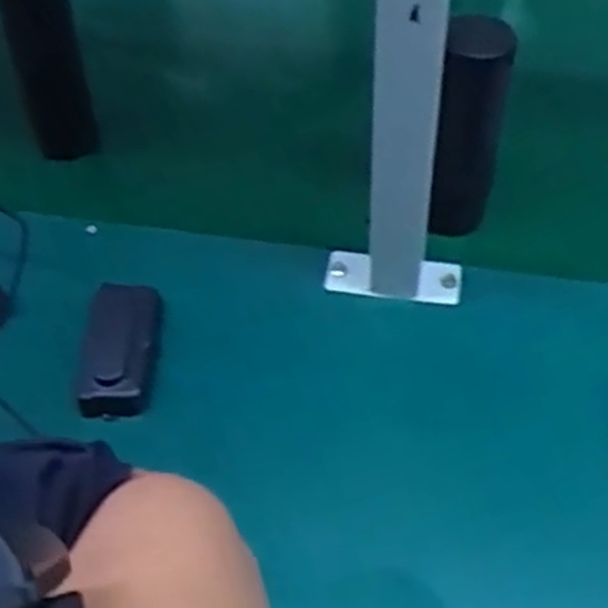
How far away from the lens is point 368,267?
0.676 metres

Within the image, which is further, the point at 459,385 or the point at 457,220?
the point at 457,220

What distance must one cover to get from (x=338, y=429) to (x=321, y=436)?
0.040 ft

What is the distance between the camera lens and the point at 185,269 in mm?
692

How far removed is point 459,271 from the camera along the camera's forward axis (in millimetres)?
675

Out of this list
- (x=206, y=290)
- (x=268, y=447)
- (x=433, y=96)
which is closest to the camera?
(x=433, y=96)

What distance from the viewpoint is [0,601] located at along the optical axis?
184 millimetres

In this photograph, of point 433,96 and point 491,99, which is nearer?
point 433,96

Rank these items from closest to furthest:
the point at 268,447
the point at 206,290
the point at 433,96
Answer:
the point at 433,96, the point at 268,447, the point at 206,290

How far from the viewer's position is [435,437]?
2.005 ft

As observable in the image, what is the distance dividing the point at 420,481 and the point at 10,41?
0.502 meters

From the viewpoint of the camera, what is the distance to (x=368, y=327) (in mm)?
655

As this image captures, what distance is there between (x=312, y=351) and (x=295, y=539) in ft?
0.462

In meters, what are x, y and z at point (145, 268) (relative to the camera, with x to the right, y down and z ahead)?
(-0.125, -0.028, 0.703)

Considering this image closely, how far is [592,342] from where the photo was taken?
613mm

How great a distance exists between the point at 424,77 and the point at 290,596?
32.1cm

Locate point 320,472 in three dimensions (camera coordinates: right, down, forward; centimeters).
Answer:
(1.1, 11.3, 59.9)

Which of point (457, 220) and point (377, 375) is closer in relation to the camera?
point (377, 375)

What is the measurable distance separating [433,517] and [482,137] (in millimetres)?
274

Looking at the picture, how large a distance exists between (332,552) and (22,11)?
1.616 ft

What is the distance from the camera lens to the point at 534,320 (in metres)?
0.632

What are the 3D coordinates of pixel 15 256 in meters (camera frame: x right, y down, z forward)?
(-0.235, -0.039, 0.726)

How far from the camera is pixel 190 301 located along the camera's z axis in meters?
0.680
